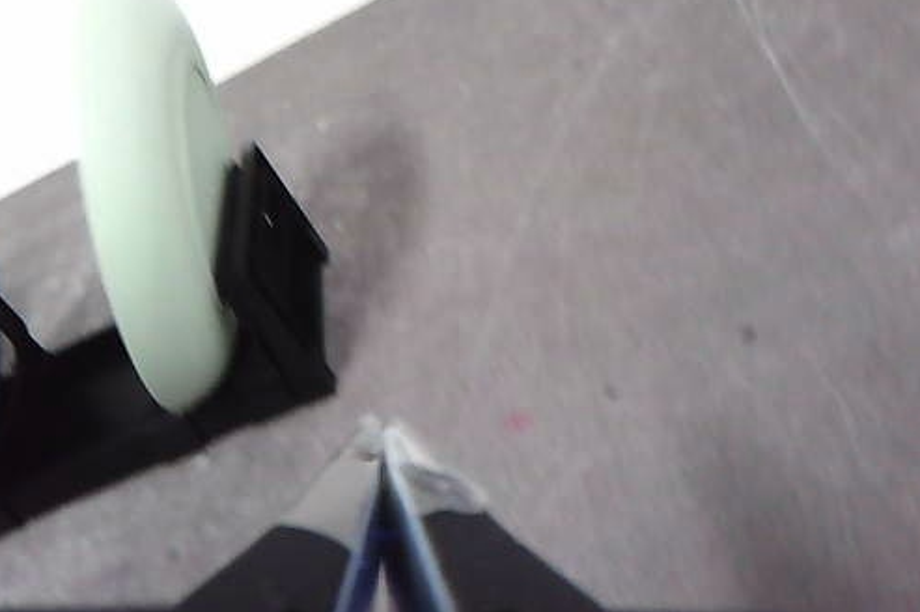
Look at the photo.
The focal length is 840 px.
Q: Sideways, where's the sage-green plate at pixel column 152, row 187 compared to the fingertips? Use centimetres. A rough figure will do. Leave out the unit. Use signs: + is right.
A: -9
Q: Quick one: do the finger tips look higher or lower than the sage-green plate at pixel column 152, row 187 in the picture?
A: lower
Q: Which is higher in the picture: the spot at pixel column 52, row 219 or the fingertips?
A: the spot at pixel column 52, row 219
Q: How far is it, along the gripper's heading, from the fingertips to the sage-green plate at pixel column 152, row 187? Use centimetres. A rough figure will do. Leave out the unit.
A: 19
